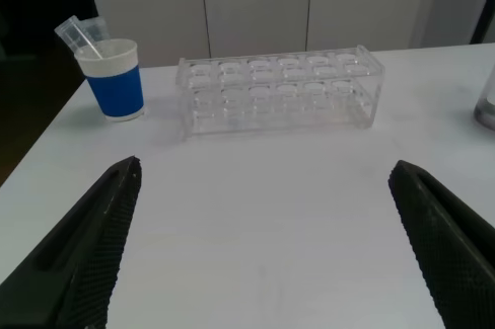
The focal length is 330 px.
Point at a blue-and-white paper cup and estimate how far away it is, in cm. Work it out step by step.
Pixel: (111, 71)
Edges: (104, 41), (114, 119)
Span in the image = sqrt((114 - 104)^2 + (119 - 41)^2) = 79 px
Real span ≈ 10.4 cm
Depth = focal length * real span / span in the image = 330 * 10.4 / 79 = 43.4 cm
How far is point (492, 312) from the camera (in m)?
0.069
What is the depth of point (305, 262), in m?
0.264
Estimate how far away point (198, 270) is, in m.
0.265
